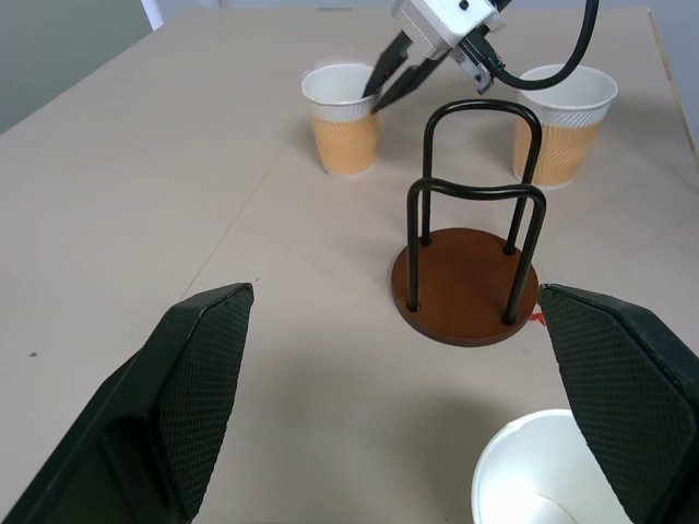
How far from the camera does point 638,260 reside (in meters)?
0.331

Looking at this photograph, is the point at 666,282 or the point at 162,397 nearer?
the point at 162,397

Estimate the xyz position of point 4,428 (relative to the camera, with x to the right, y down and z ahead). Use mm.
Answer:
(-243, 116, 300)

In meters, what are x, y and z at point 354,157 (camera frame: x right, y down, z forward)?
(0.004, -0.103, 0.418)

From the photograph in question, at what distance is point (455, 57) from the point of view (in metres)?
0.299

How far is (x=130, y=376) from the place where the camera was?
64 mm

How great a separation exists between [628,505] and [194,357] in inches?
2.95

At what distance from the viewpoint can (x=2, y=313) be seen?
1.211ft

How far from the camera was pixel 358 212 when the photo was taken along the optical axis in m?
0.397

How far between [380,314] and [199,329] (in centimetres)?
25.4

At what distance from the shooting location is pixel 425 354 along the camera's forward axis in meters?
0.296

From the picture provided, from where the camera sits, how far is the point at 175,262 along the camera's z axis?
0.382 m

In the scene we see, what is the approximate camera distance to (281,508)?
243 mm

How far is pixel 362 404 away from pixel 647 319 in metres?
0.223

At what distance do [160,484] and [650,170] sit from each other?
46.6cm

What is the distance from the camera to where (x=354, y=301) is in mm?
330

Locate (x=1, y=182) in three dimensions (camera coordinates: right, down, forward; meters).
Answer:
(-0.411, -0.095, 0.501)

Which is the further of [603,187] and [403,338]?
[603,187]

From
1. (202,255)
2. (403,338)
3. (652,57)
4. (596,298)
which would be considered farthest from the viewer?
(652,57)

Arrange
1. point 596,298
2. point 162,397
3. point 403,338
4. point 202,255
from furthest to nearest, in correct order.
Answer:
point 202,255
point 403,338
point 596,298
point 162,397

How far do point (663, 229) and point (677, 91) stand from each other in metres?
0.231

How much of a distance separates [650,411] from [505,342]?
24.1 centimetres

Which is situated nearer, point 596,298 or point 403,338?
point 596,298
